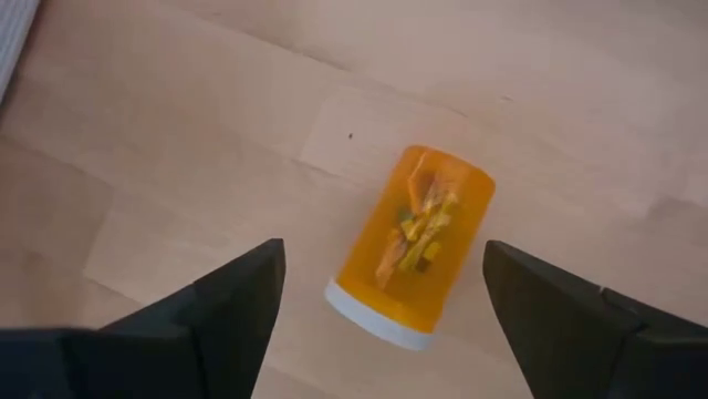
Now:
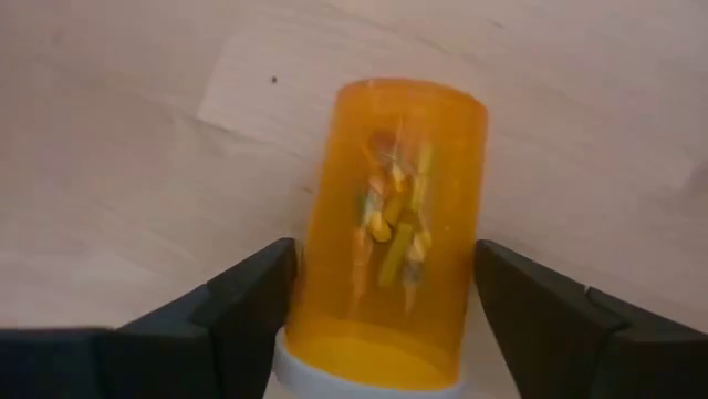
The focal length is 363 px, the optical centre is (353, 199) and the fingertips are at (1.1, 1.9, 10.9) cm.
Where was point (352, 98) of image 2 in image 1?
[410, 154]
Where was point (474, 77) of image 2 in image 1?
[489, 136]
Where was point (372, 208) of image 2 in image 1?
[409, 219]
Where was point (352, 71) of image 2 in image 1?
[404, 131]
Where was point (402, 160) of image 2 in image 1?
[433, 196]
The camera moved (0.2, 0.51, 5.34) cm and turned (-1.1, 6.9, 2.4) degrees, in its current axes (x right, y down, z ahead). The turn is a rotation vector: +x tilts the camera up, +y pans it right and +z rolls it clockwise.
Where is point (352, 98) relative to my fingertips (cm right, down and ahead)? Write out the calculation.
In image 1: (410, 154)
Lens distortion: small
Without the rotation = (410, 154) rotated by (1.1, -6.9, -2.4) degrees = (364, 146)
Parallax in y = 146 - 98 = 48 px
Pixels from centre = 146 - 199 = -53 px
Depth = (focal length × move down - pixels from centre × move ahead) / parallax = (363 × 0.51 - (-53) × 5.34) / 48 = (185.13 - (-283.02)) / 48 = 468.15 / 48 = 9.8 cm
Right of the camera = (x - centre x) × depth / focal length = (352 - 353) × 9.8 / 363 = 0.0 cm
Down from the camera = (y - centre y) × depth / focal length = (98 - 199) × 9.8 / 363 = -2.7 cm
Offset = (right, down, depth) - fingertips = (0.0, -2.7, 9.8) - (1.1, 1.9, 10.9) = (-1.1, -4.6, -1.1) cm
Is that point where the fingertips would close? no
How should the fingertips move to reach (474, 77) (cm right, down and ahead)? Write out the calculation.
In image 1: (489, 136)
Lens distortion: small
Without the rotation = (489, 136) rotated by (1.1, -6.9, -2.4) degrees = (439, 127)
Parallax in y = 127 - 77 = 50 px
Pixels from centre = 127 - 199 = -72 px
Depth = (focal length × move down - pixels from centre × move ahead) / parallax = (363 × 0.51 - (-72) × 5.34) / 50 = (185.13 - (-384.48)) / 50 = 569.61 / 50 = 11.4 cm
Right of the camera = (x - centre x) × depth / focal length = (474 - 353) × 11.4 / 363 = 3.8 cm
Down from the camera = (y - centre y) × depth / focal length = (77 - 199) × 11.4 / 363 = -3.8 cm
Offset = (right, down, depth) - fingertips = (3.8, -3.8, 11.4) - (1.1, 1.9, 10.9) = (2.7, -5.7, 0.5) cm
Is that point where the fingertips would close? no
